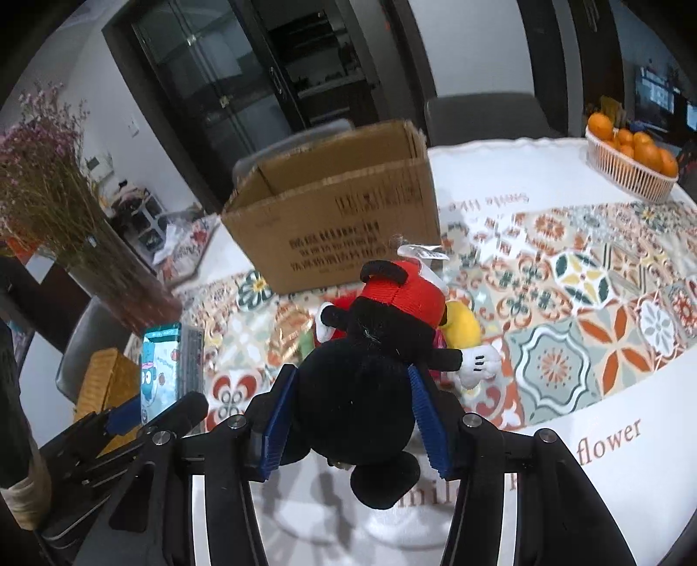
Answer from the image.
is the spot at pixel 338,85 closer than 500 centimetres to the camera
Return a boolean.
True
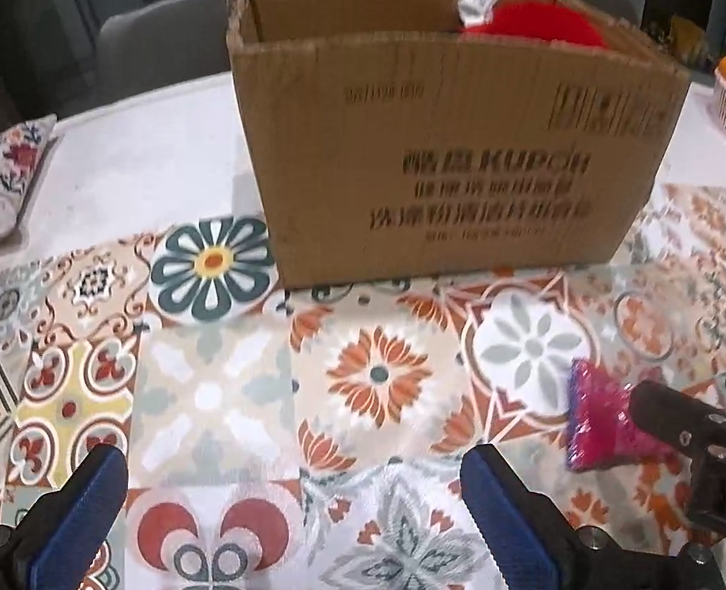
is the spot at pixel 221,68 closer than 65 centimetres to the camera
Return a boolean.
True
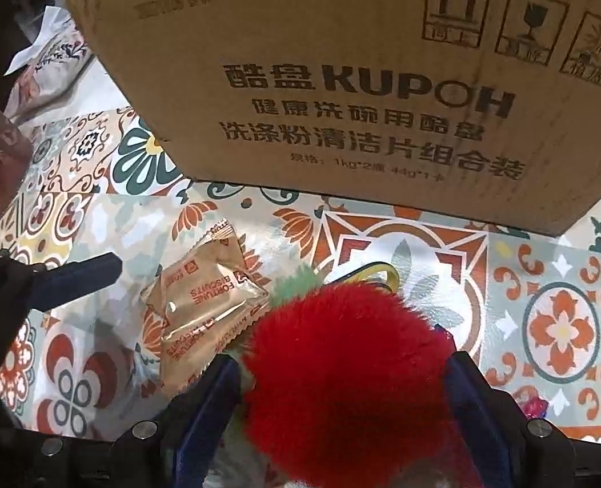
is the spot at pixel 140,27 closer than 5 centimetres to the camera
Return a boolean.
False
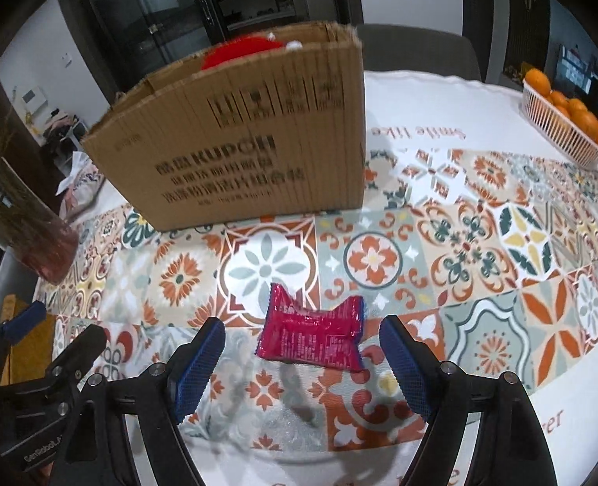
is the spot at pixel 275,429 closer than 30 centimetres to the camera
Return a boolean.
True
